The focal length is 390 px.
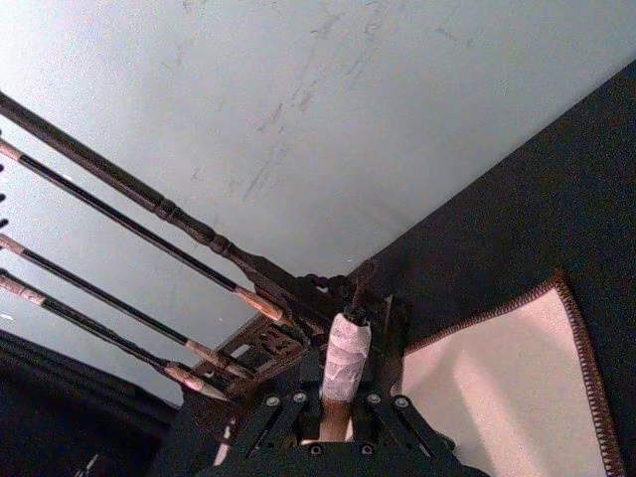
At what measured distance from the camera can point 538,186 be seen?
277 mm

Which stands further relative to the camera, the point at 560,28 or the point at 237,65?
the point at 237,65

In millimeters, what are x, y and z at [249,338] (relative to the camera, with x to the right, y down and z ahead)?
(-57, 86, 338)

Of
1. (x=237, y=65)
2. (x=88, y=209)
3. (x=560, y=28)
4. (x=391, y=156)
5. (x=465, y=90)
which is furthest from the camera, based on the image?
(x=88, y=209)

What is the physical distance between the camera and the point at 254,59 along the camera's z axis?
1.094 ft

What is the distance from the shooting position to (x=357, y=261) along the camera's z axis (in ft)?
1.57

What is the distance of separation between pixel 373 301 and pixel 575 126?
195 mm

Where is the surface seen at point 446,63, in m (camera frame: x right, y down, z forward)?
(0.100, -0.135, 0.298)

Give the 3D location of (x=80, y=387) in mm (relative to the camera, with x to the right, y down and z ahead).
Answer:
(-582, 368, 962)

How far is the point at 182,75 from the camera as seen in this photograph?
36.0 cm

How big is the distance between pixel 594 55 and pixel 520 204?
0.372ft

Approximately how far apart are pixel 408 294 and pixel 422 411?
0.12m

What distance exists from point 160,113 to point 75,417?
0.90 m

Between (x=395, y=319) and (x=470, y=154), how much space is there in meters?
0.16

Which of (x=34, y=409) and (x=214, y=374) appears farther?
(x=34, y=409)

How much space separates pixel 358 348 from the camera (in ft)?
0.41

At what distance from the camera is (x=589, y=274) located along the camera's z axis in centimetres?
20.3

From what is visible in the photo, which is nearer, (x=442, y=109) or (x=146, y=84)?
(x=442, y=109)

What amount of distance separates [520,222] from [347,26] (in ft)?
0.64

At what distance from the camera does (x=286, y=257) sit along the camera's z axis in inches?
20.00

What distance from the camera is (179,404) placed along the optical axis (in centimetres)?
103.8

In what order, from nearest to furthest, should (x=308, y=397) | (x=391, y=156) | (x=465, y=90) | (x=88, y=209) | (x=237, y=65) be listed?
(x=308, y=397)
(x=465, y=90)
(x=237, y=65)
(x=391, y=156)
(x=88, y=209)

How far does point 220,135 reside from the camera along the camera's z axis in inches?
15.69
